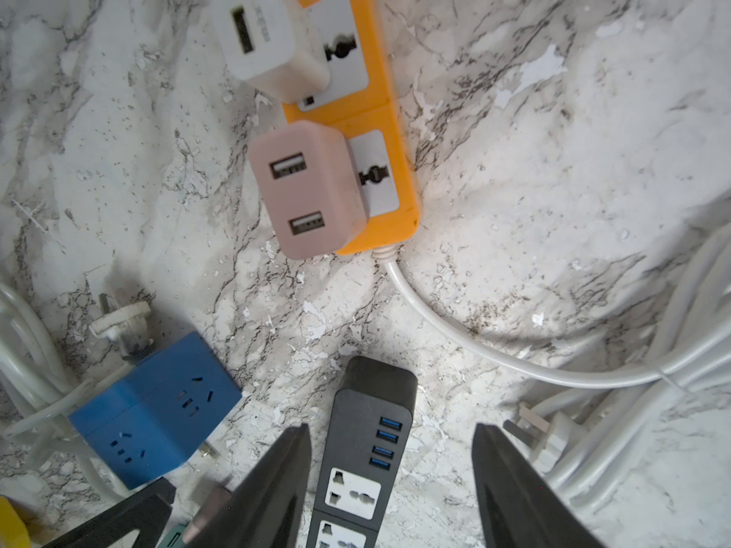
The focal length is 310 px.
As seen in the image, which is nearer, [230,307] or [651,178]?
[651,178]

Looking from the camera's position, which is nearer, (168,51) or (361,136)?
(361,136)

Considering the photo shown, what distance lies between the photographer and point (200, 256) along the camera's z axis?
8.35 inches

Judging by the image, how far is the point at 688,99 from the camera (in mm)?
129

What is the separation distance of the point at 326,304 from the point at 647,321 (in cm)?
18.6

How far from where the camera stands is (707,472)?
179mm

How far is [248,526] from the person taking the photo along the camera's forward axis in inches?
2.57

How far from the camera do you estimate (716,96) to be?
0.415 ft

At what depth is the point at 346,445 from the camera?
0.194 meters

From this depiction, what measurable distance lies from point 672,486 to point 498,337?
148 mm

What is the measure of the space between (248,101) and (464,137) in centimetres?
11.9

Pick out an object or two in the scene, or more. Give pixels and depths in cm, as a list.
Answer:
- white plug [269, 43]: 10.1 cm
- pink plug [309, 189]: 10.2 cm
- orange socket strip [382, 123]: 13.2 cm

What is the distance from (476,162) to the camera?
0.514 feet

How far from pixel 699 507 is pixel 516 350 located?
158 mm

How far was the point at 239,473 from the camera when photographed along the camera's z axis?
0.270 metres

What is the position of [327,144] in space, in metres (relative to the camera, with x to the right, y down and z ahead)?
(-0.012, -0.041, 0.105)

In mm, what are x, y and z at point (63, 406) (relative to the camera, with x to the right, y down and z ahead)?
(-203, 83, 219)

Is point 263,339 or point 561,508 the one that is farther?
point 263,339
